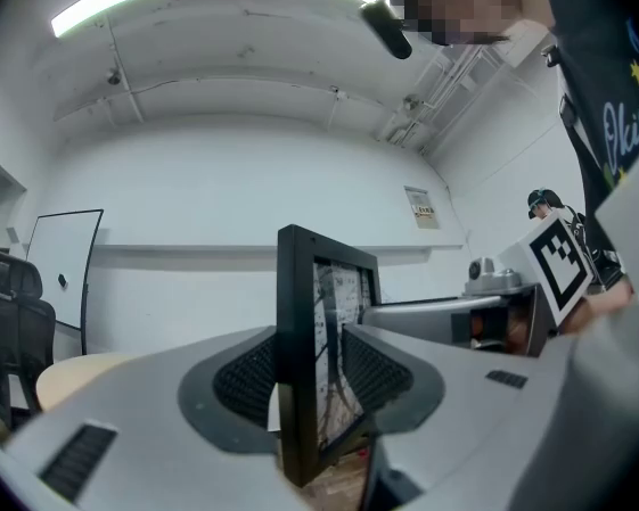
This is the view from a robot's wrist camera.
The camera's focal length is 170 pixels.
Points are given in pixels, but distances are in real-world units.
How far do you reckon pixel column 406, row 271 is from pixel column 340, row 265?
Around 1755 millimetres, point to point.

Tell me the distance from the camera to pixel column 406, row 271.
Close to 1651 millimetres.

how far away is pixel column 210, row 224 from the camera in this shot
Roughly 1121 millimetres from the viewpoint.

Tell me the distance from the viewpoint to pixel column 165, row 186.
It's about 1073 millimetres away.

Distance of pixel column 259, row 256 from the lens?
I'd estimate 1312 millimetres.

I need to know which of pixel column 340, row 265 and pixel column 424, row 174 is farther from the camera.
I think pixel column 424, row 174.

